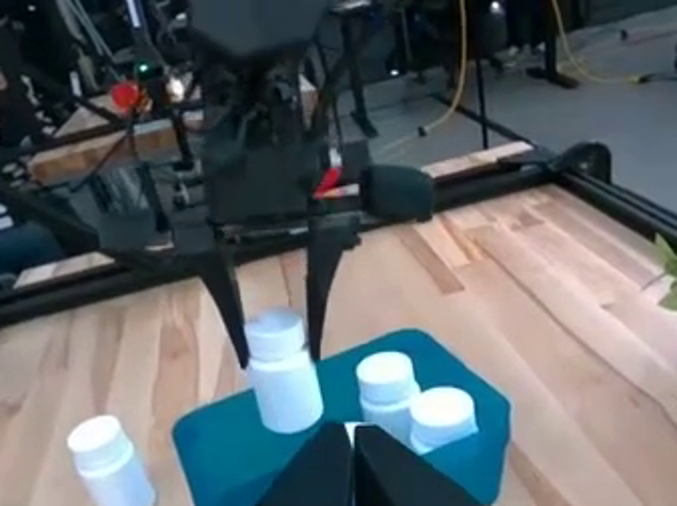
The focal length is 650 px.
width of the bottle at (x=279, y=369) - 38 millimeters
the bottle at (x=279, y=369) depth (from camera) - 383 millimeters
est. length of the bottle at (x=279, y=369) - 76 millimeters
